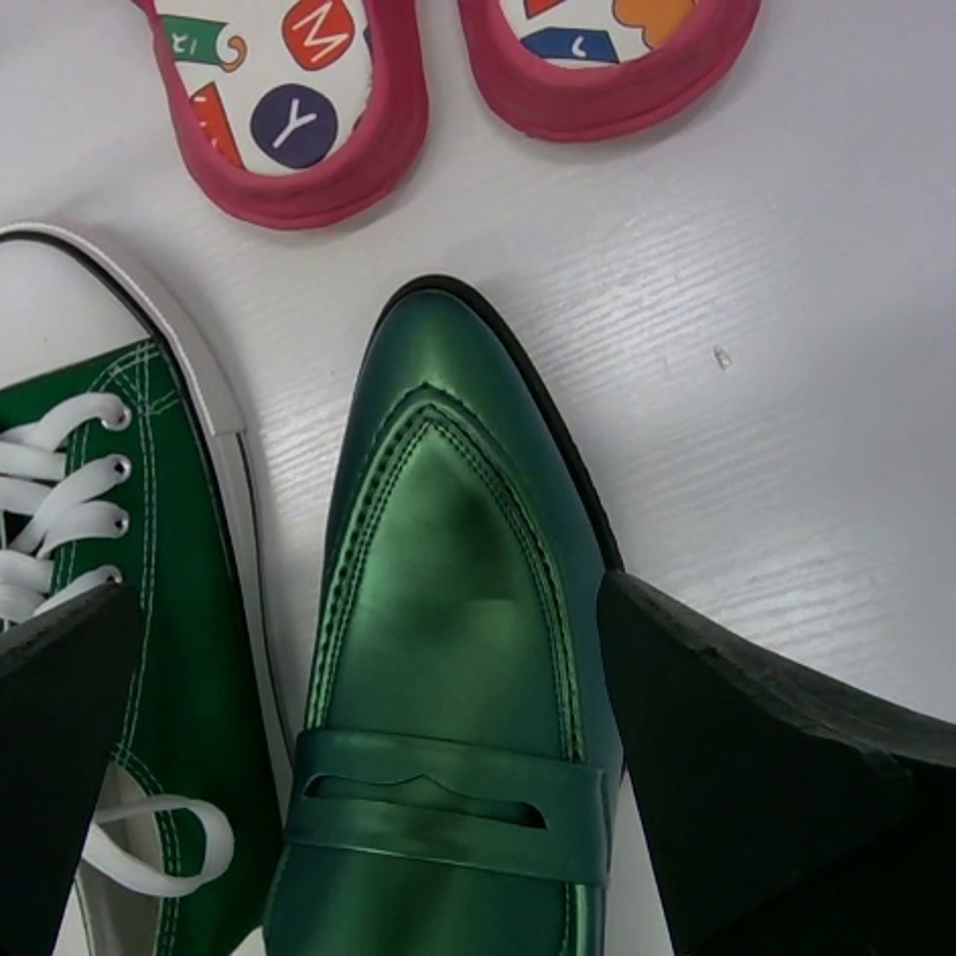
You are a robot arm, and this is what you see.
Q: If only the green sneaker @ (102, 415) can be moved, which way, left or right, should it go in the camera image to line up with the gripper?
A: right
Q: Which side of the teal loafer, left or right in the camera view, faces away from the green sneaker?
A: right
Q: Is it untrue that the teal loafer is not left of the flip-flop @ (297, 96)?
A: no
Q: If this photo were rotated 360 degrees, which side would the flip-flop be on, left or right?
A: left
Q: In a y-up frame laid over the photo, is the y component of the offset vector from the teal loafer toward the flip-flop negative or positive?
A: positive
